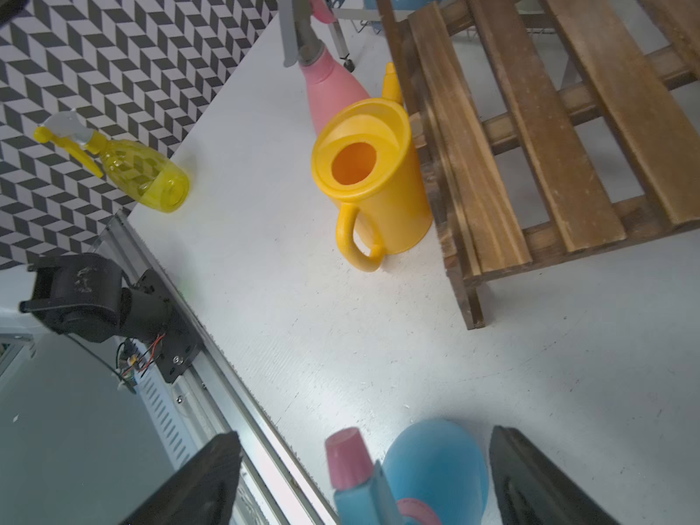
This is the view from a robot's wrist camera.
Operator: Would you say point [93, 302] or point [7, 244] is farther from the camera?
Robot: Point [7, 244]
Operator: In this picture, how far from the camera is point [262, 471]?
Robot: 0.303m
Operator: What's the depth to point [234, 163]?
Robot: 0.495m
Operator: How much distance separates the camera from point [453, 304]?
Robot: 0.294m
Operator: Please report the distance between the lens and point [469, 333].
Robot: 0.281m
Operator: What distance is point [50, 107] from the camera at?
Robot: 0.471m
